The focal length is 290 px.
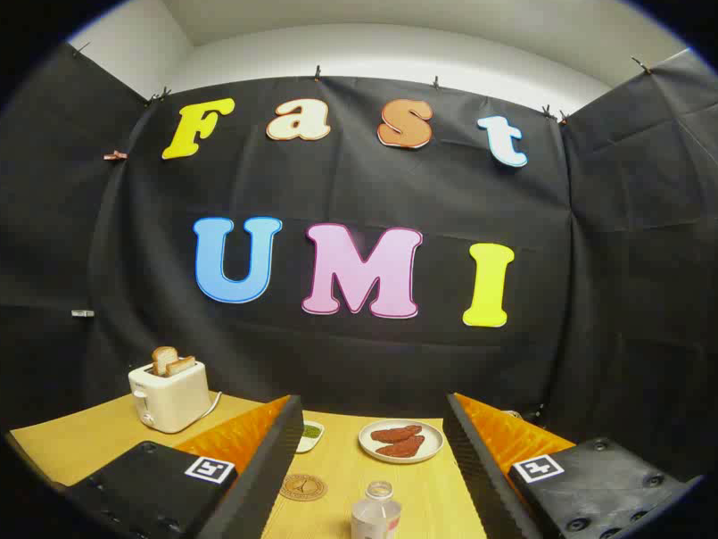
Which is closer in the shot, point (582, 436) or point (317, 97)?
point (582, 436)

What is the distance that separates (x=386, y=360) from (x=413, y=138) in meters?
0.845

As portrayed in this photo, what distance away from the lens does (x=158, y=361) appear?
0.540 metres

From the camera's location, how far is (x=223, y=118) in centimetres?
91.8

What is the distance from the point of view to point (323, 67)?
38.49 inches

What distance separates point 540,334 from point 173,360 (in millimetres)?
1104

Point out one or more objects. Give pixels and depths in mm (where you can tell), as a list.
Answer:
- green-filled cup [310,433]: 583 mm
- plate [400,439]: 560 mm
- round brown coaster [303,486]: 372 mm
- table [86,443]
- bottle [375,518]
- toaster [169,392]: 483 mm

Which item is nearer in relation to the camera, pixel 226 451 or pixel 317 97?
pixel 226 451

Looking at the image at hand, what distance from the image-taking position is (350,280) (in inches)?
33.54

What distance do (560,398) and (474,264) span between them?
25.63 inches

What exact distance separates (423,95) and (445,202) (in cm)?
54.5

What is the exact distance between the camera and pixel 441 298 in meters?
0.848

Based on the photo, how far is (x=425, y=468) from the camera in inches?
17.58

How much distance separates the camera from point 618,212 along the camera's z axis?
0.679m

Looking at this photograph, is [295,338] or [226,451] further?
[295,338]

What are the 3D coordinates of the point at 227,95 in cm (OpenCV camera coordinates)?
(-56.9, -84.3, 93.2)

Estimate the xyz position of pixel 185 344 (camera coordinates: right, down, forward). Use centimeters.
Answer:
(-58.8, 28.2, 83.1)

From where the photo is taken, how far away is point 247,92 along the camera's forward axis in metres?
0.933
